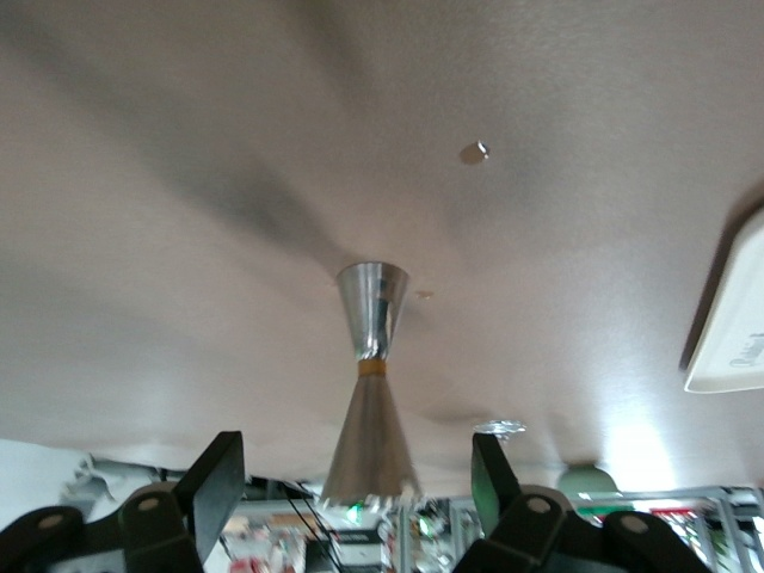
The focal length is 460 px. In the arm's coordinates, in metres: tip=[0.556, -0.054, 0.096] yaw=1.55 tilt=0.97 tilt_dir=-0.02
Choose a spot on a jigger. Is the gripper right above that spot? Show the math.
Jigger: pixel (374, 381)
Spot straight below the gripper: (357, 228)
Gap right in the picture ≈ 0.005 m
Gap up in the picture ≈ -0.043 m
Picture right, in the arm's axes = (cos(yaw), sin(yaw)) = (cos(1.55), sin(1.55)) = (0.021, 1.000)
Picture up, in the arm's axes = (-sin(yaw), cos(yaw)) = (-1.000, 0.021)
Move = gap right × picture right + gap up × picture up = 0.005 × (0.021, 1.000) + (-0.043) × (-1.000, 0.021) = (0.043, 0.004) m
New position = tip + move = (0.556, -0.054) + (0.043, 0.004) = (0.599, -0.050) m
Length of the move = √(0.043² + 0.004²) = 0.043 m
Lined up (within 0.02 m)? 0.043 ≥ 0.02, so no
